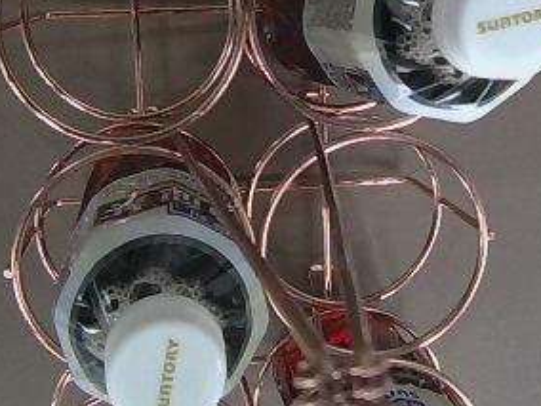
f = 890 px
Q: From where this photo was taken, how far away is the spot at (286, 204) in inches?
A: Close to 17.6 inches.
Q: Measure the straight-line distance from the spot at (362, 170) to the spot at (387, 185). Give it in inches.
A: It comes to 0.6 inches.
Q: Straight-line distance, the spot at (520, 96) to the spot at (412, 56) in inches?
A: Roughly 7.9 inches.
